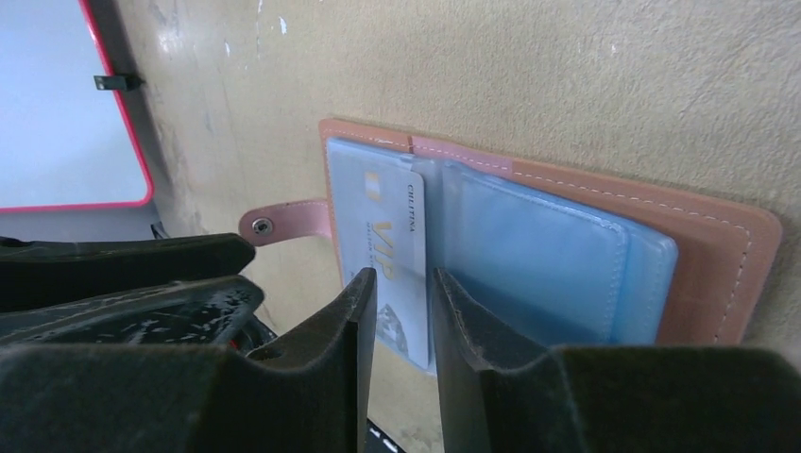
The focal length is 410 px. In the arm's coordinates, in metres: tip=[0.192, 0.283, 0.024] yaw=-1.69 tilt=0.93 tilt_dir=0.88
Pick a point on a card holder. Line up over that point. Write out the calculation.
Card holder: at (717, 255)
Where the gripper would land: (415, 269)
Offset right in the picture ≈ 0.084 m
Offset up in the picture ≈ 0.037 m
Picture right, in the arm's axes = (cos(yaw), sin(yaw)) = (cos(-1.69), sin(-1.69)) = (-0.119, -0.993)
Picture up, in the arm's axes = (-sin(yaw), cos(yaw)) = (0.993, -0.119)
Move = offset right × picture right + offset up × picture up = 0.084 × (-0.119, -0.993) + 0.037 × (0.993, -0.119) = (0.027, -0.088) m
New position = tip + move = (0.192, 0.283) + (0.027, -0.088) = (0.219, 0.195) m
Distance to move = √(0.027² + (-0.088)²) = 0.092 m
Already lined up (within 0.02 m)? 0.092 ≥ 0.02, so no
